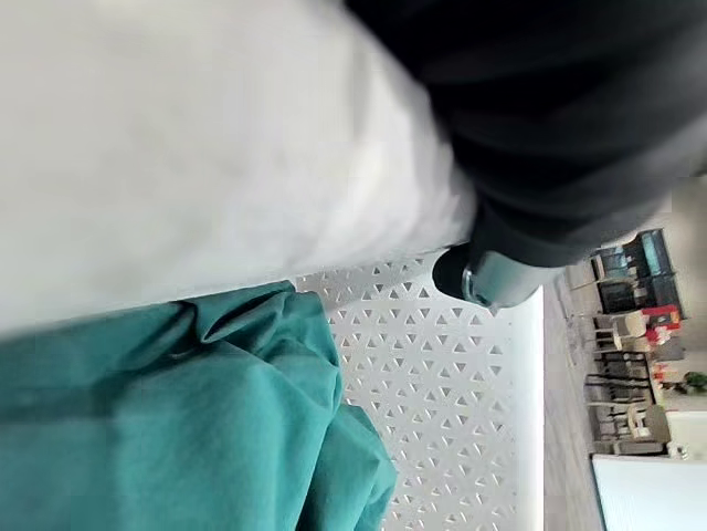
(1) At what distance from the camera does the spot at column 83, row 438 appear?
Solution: I'd estimate 74 millimetres.
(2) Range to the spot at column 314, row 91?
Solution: Depth: 49 millimetres.
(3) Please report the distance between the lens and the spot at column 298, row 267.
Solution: Somewhere near 69 millimetres.
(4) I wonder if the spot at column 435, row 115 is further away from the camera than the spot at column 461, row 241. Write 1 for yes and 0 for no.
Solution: 0
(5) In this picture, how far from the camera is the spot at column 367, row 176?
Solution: 58 millimetres, roughly.
